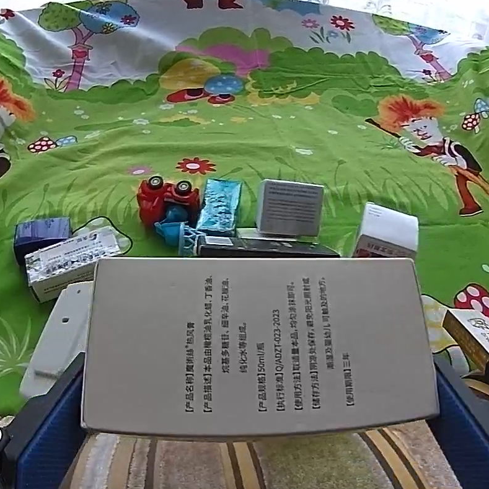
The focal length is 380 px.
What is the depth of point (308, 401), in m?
0.088
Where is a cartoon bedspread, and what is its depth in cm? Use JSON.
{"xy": [37, 113], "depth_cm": 41.4}
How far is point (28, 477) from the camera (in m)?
0.060
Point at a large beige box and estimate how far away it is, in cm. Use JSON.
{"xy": [199, 348], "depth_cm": 9.2}
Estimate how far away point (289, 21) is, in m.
0.565
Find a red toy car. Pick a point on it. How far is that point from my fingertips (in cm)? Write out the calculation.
Where the fingertips would meet: pixel (258, 346), depth ≈ 13.1 cm
Red toy car: pixel (158, 197), depth ≈ 30.5 cm
Forward = object depth - fingertip depth = 30.5 - 13.1 = 17.4 cm
Right of the fingertips ≈ -8.3 cm
Down from the fingertips ≈ -7.5 cm
Total distance = sqrt(forward^2 + right^2 + down^2) = sqrt(17.4^2 + (-8.3)^2 + (-7.5)^2) = 20.7 cm
